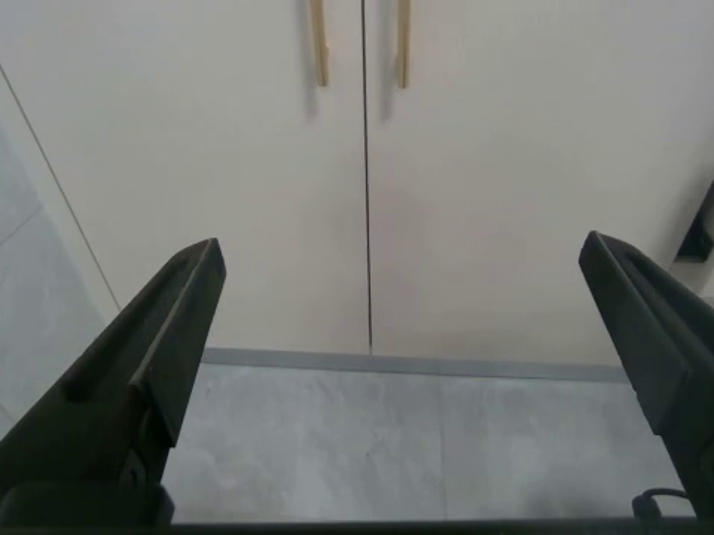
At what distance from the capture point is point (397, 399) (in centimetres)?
83.4

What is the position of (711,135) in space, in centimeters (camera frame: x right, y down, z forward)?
(37.9, -14.1, 50.4)

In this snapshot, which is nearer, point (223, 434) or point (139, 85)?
point (139, 85)

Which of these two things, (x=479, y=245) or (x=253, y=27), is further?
(x=479, y=245)

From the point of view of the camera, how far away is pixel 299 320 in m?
0.742

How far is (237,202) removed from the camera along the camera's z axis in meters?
0.612

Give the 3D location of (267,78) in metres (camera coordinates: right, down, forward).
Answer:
(-0.093, -0.197, 0.508)

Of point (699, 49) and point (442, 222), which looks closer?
point (699, 49)

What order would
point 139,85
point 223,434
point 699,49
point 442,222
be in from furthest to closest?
point 223,434
point 442,222
point 139,85
point 699,49

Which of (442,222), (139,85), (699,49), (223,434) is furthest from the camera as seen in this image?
(223,434)

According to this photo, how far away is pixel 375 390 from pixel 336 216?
369 mm

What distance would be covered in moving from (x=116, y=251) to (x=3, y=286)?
0.450ft

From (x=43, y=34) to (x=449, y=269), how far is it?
530 mm

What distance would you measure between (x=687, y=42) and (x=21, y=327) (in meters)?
0.810

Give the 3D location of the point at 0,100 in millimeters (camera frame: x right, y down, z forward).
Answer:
(-401, -188, 552)

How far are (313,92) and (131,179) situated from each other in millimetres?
258

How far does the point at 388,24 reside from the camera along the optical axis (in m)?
0.464

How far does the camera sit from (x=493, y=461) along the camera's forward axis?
750mm

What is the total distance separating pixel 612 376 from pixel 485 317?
307mm

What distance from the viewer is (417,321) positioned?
726 millimetres

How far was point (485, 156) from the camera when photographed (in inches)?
21.40

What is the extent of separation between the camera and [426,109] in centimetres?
51.4

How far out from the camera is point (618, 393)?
826mm
